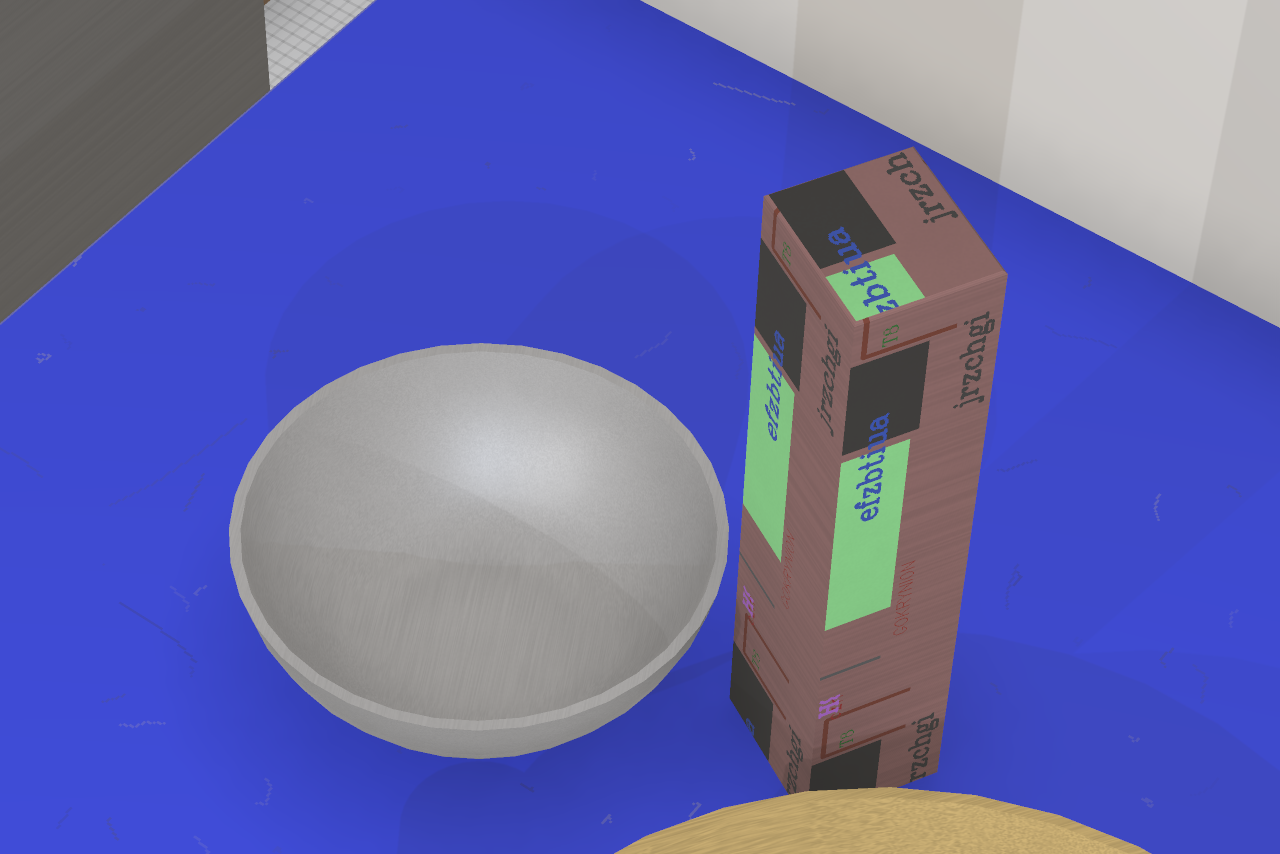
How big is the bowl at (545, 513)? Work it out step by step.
Physical size ≈ 12.9 cm
Endpoints: (271, 651), (695, 439)
Apparent size = √((695 − 271)² + (651 − 439)²) = 474 px
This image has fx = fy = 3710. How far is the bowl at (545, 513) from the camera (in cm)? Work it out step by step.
Distance from the camera = focal length × physical size / apparent size = 3710 × 12.9 / 474 = 101.0 cm
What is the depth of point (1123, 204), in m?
1.086
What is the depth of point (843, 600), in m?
0.892
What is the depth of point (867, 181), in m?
0.844
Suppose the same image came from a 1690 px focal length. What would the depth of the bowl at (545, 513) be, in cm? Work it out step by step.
Distance from the camera = focal length × physical size / apparent size = 1690 × 12.9 / 474 = 46.0 cm
